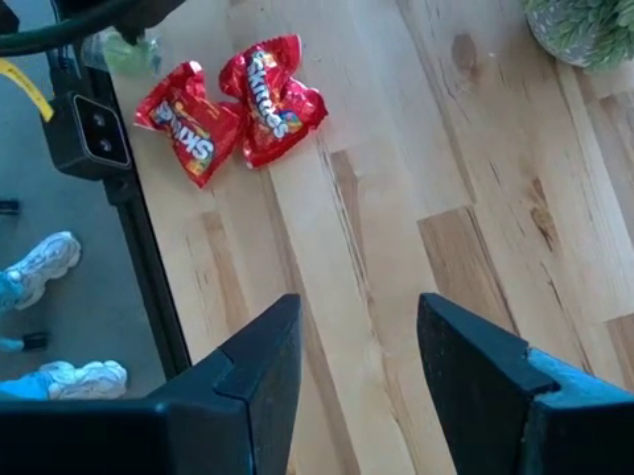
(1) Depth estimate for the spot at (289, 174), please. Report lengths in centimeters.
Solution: The camera is separated from the spot at (289, 174) by 30.6 centimeters.
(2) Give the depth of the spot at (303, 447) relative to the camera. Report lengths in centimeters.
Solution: From where the picture was taken, the spot at (303, 447) is about 30.2 centimeters away.
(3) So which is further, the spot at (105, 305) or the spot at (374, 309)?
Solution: As for the spot at (105, 305) and the spot at (374, 309), the farther away is the spot at (105, 305).
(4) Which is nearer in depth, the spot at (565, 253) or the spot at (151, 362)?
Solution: Of the spot at (565, 253) and the spot at (151, 362), the camera is closer to the spot at (565, 253).
